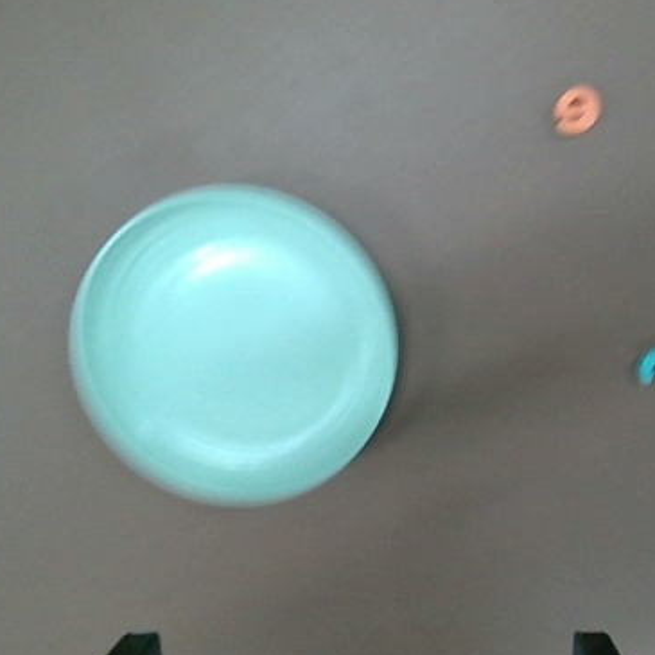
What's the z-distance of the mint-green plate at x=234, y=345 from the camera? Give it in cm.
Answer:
44.6 centimeters.
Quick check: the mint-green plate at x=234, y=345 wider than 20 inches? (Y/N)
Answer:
N
